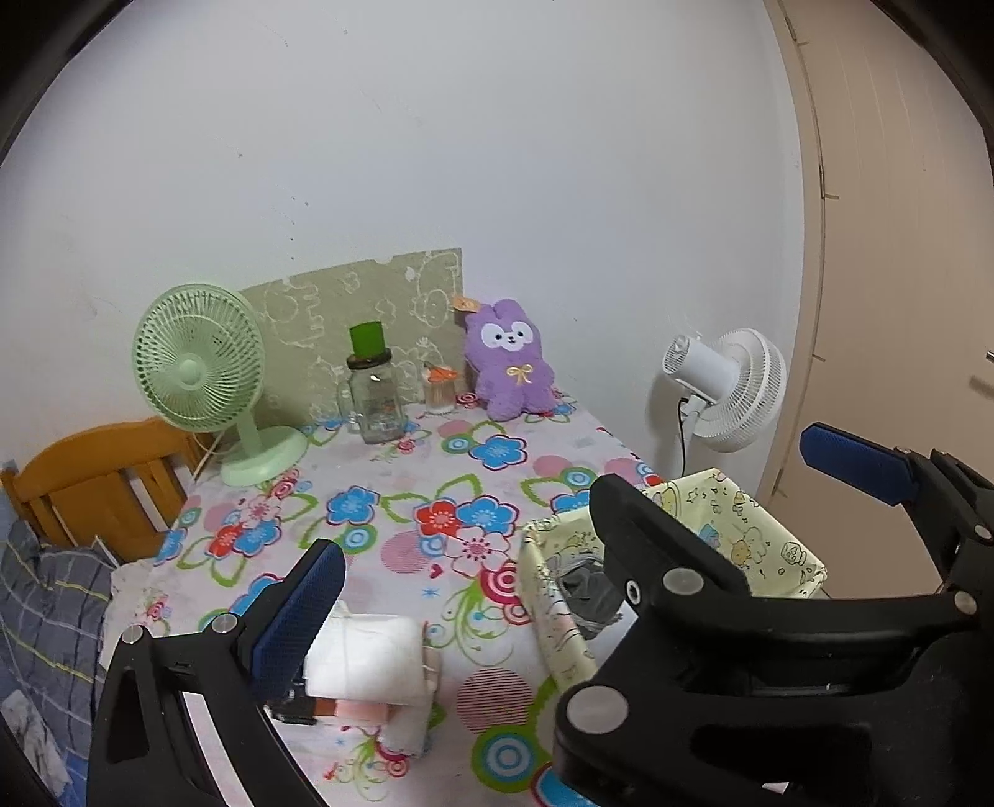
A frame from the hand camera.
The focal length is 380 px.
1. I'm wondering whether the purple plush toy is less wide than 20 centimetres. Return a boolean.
true
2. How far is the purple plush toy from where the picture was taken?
approximately 62.4 centimetres
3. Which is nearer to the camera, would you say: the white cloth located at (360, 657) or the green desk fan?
the white cloth
